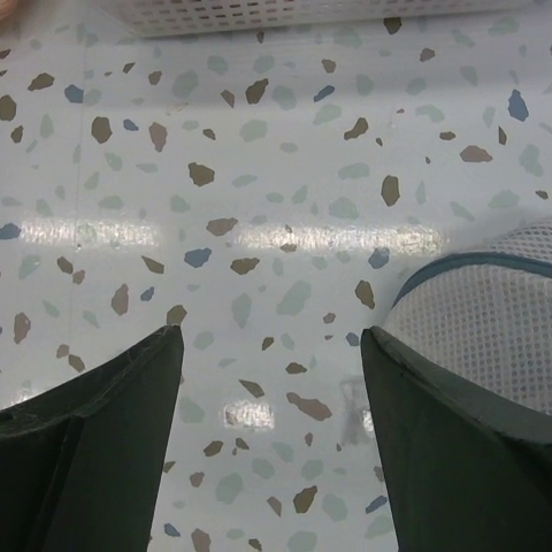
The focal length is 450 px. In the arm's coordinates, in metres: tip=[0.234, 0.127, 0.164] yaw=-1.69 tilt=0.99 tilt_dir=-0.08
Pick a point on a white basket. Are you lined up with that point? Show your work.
White basket: pixel (153, 17)
Spot straight below the gripper: (288, 336)
Gap right in the picture ≈ -0.078 m
Gap up in the picture ≈ 0.192 m
Picture right, in the arm's axes = (cos(yaw), sin(yaw)) = (cos(-1.69), sin(-1.69)) = (-0.119, -0.993)
Picture up, in the arm's axes = (-sin(yaw), cos(yaw)) = (0.993, -0.119)
Move = gap right × picture right + gap up × picture up = -0.078 × (-0.119, -0.993) + 0.192 × (0.993, -0.119) = (0.200, 0.055) m
Target = tip + move = (0.234, 0.127) + (0.200, 0.055) = (0.434, 0.182) m
Length of the move = √(0.200² + 0.055²) = 0.207 m
Lined up (within 0.02 m)? 0.207 ≥ 0.02, so no
